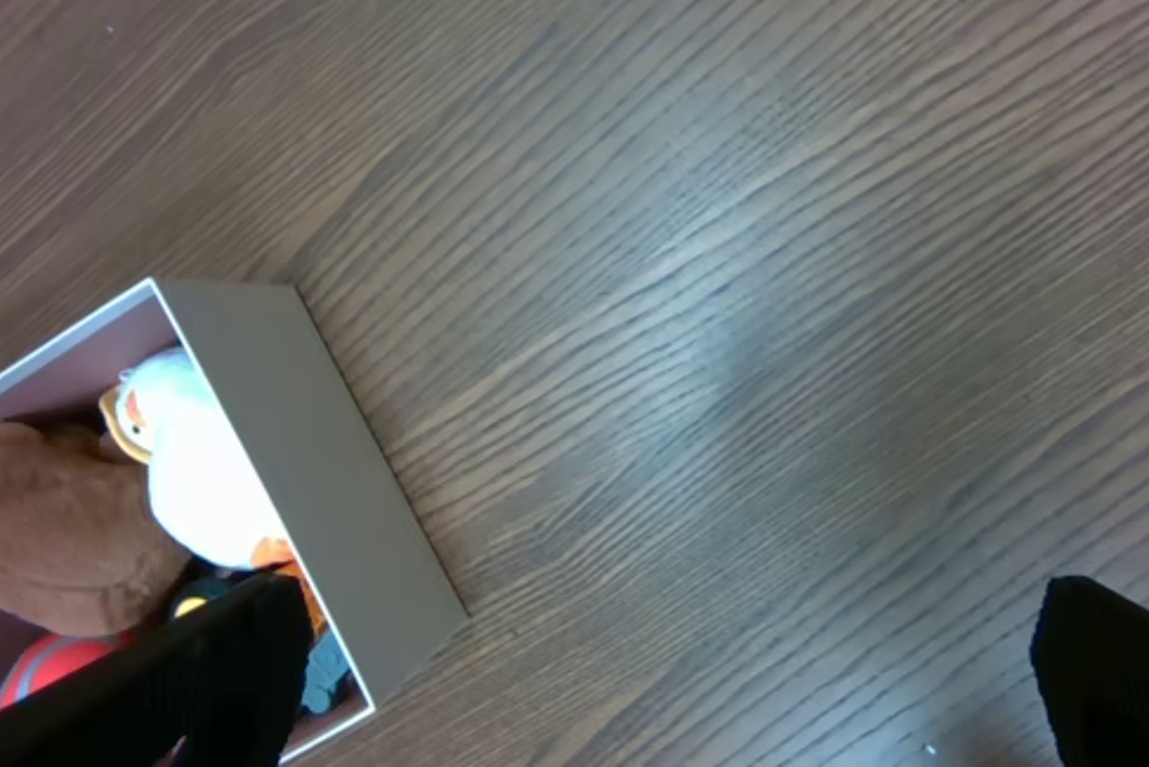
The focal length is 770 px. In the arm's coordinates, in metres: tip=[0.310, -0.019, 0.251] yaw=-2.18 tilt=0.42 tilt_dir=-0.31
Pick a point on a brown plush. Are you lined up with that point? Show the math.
Brown plush: pixel (43, 529)
Spot straight below the gripper: (735, 398)
Error right in the image ≈ -0.288 m
Error up in the image ≈ -0.054 m
Image right, in the arm's axes = (cos(yaw), sin(yaw)) = (cos(-2.18), sin(-2.18)) = (-0.572, -0.820)
Image up, in the arm's axes = (-sin(yaw), cos(yaw)) = (0.820, -0.572)
Move = error right * image right + error up * image up = -0.288 * (-0.572, -0.820) + (-0.054) * (0.820, -0.572) = (0.120, 0.267) m
New position = tip + move = (0.310, -0.019) + (0.120, 0.267) = (0.430, 0.248) m
Distance to move = sqrt(0.120^2 + 0.267^2) = 0.293 m
Lined up (within 0.02 m)? 0.293 >= 0.02, so no
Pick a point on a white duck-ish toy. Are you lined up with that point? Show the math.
White duck-ish toy: pixel (171, 425)
Spot straight below the gripper: (735, 398)
Error right in the image ≈ -0.236 m
Error up in the image ≈ -0.010 m
Image right, in the arm's axes = (cos(yaw), sin(yaw)) = (cos(-2.18), sin(-2.18)) = (-0.572, -0.820)
Image up, in the arm's axes = (-sin(yaw), cos(yaw)) = (0.820, -0.572)
Move = error right * image right + error up * image up = -0.236 * (-0.572, -0.820) + (-0.010) * (0.820, -0.572) = (0.127, 0.199) m
New position = tip + move = (0.310, -0.019) + (0.127, 0.199) = (0.437, 0.180) m
Distance to move = sqrt(0.127^2 + 0.199^2) = 0.236 m
Lined up (within 0.02 m)? 0.236 >= 0.02, so no
